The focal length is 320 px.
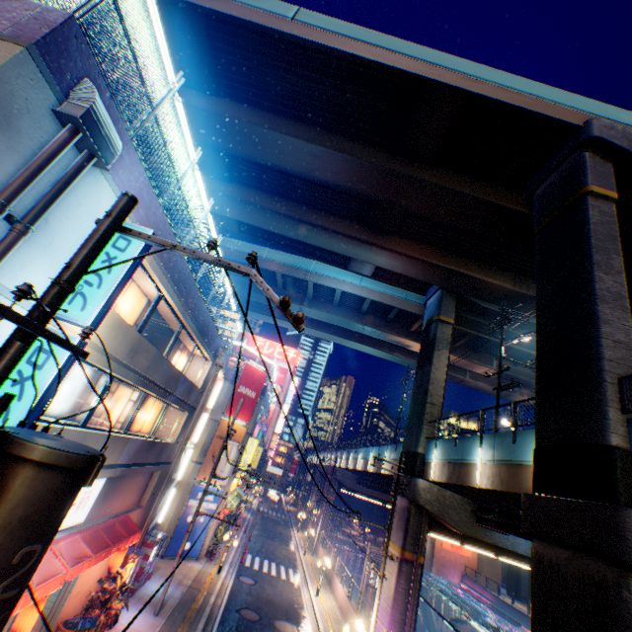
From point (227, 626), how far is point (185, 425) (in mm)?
9898

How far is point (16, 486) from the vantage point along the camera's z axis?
8.04ft

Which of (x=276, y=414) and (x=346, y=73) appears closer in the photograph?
(x=346, y=73)

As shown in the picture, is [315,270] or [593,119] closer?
[593,119]

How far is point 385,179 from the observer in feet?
63.5

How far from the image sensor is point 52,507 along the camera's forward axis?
2598 mm

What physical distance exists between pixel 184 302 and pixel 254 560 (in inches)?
984

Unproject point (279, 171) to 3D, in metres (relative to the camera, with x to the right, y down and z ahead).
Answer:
(-2.66, -10.69, 23.34)

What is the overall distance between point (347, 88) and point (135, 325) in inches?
639

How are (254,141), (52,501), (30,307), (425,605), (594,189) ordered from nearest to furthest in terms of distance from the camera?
(52,501) → (30,307) → (594,189) → (254,141) → (425,605)

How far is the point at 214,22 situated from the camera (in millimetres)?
16406

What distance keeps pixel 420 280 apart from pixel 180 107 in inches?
998

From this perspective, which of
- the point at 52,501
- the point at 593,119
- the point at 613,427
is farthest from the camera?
the point at 593,119

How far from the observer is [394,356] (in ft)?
132

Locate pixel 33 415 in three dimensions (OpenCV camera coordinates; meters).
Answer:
(-5.03, 1.76, 5.62)

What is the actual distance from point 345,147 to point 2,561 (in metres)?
20.9

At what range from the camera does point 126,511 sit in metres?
13.7

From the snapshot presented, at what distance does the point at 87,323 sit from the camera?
628cm

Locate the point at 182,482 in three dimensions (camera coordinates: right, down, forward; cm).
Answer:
(-922, 1146, 2177)

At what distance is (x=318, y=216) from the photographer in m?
25.2

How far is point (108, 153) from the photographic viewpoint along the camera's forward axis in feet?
19.5

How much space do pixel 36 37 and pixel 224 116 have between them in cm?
1625

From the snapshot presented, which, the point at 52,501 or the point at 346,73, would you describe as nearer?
the point at 52,501
